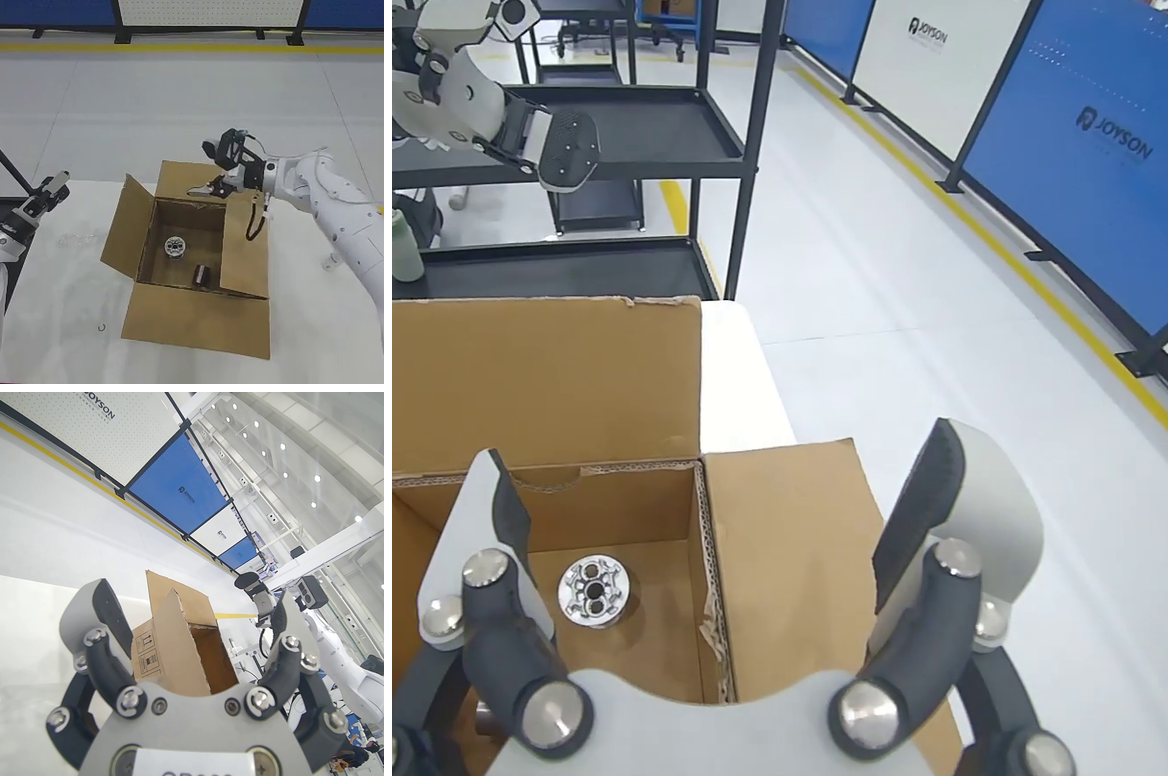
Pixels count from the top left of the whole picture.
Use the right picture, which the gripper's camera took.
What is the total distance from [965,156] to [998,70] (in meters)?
0.436

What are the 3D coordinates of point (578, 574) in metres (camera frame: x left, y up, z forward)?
(0.171, -0.160, 0.330)

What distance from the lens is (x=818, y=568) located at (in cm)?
26.9

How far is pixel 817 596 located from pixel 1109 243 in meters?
2.375

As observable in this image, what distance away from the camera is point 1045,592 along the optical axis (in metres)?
1.117

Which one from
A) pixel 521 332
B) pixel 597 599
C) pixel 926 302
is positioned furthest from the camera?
pixel 926 302

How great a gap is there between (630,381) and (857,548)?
0.619ft

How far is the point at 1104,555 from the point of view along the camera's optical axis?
123.1 cm

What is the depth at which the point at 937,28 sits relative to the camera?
8.342 ft

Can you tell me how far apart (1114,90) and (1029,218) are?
621 mm

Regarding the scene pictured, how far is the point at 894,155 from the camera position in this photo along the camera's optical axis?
2.803 metres

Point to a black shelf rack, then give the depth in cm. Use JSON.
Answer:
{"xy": [638, 127], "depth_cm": 74.8}

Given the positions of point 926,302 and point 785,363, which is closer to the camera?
point 785,363

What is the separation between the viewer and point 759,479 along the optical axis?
0.305 m

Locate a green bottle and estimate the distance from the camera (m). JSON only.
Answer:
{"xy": [392, 243], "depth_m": 0.789}

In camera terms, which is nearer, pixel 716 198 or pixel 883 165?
pixel 716 198

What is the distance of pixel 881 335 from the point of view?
1615mm

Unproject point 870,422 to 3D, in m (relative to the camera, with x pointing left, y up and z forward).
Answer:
(-0.267, -0.129, 1.342)

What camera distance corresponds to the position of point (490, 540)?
0.080 m
